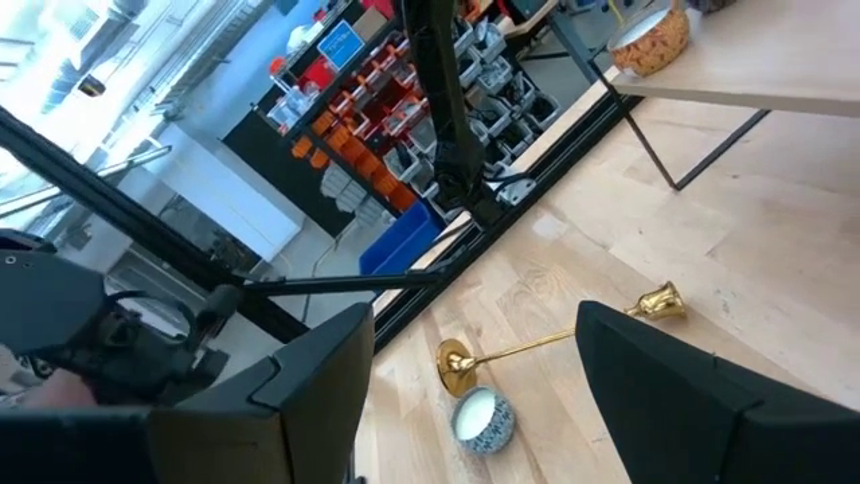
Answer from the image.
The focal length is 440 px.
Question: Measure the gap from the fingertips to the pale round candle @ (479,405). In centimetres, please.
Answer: 35.0 centimeters

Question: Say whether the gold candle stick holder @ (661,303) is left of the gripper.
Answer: no

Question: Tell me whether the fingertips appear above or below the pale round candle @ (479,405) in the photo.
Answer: above

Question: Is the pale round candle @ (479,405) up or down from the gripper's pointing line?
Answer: down

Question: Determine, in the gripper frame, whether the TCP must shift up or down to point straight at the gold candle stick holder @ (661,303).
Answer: down

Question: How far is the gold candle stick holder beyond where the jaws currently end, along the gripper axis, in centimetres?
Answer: 23.0 centimeters

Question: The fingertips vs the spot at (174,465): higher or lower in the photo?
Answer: higher

